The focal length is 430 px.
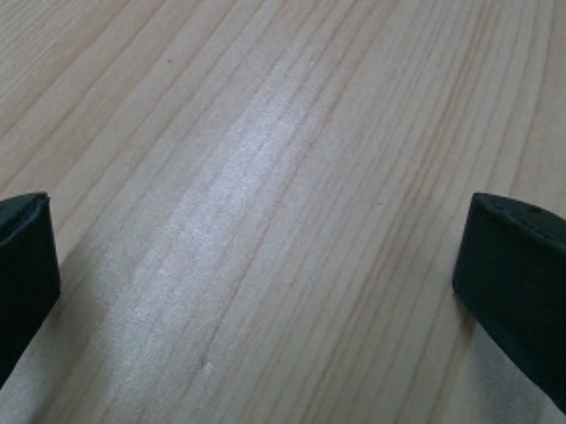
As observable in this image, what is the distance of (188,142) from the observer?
0.115 m

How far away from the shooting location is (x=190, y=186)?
0.360 feet

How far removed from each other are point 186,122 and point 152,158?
1.4cm

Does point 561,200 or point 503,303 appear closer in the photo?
point 503,303

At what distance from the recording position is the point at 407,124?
0.124 m

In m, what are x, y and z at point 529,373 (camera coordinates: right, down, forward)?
(0.041, 0.028, 0.079)

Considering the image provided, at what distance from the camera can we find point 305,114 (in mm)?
122

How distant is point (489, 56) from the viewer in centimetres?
13.7

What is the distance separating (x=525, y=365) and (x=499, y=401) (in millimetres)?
23

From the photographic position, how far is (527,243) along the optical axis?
3.05 inches

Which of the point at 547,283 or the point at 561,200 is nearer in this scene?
the point at 547,283

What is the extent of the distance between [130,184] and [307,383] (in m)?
0.064

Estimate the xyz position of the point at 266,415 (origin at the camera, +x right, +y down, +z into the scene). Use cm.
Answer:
(-0.4, 4.3, 9.0)

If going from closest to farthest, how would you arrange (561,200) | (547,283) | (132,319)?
(547,283) < (132,319) < (561,200)

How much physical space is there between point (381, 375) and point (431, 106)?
7.5 cm

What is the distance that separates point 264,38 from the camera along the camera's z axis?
0.132 meters

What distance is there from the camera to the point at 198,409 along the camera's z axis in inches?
3.51

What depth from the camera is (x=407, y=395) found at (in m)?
0.095

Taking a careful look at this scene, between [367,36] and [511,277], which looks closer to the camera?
[511,277]

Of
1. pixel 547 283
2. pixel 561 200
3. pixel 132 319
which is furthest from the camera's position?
pixel 561 200

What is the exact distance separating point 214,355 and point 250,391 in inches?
0.42

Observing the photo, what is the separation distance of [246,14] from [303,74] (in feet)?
0.095

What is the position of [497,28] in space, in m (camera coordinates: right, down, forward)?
(0.065, -0.057, 0.142)
